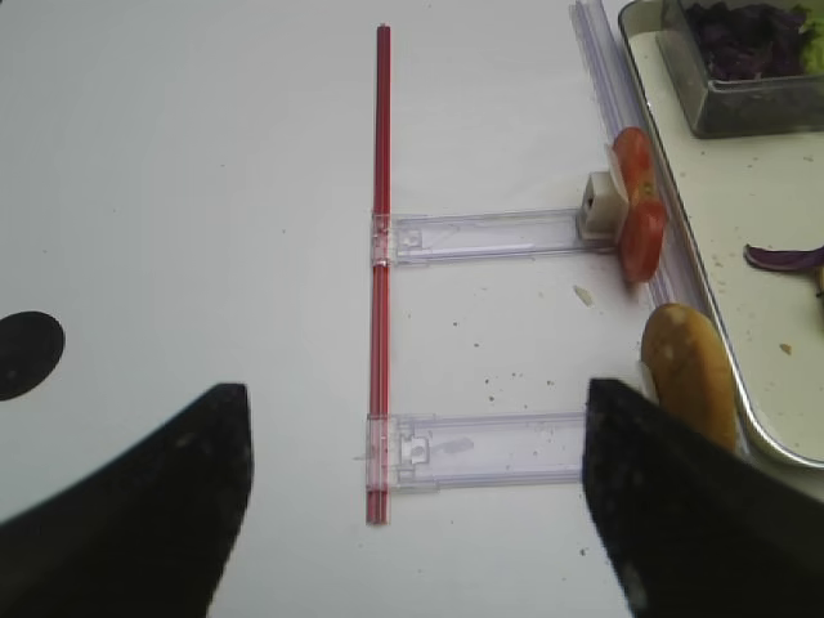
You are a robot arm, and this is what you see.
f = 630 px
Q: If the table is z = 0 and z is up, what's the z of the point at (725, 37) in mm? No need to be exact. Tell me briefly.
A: It's 24 mm up.
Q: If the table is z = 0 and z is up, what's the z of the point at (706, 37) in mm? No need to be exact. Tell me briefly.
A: Its height is 23 mm.
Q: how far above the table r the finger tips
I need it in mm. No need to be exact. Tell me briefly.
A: I'd estimate 213 mm.
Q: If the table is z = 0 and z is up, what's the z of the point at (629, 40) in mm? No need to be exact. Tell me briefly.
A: It's 0 mm up.
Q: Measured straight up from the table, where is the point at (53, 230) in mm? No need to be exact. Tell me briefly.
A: It's 0 mm up.
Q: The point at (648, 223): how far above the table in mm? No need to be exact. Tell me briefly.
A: Its height is 55 mm.
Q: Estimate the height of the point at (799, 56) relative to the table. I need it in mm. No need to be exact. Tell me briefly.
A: It's 23 mm up.
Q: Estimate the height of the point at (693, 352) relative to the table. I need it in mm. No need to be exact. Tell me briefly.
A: Its height is 89 mm.
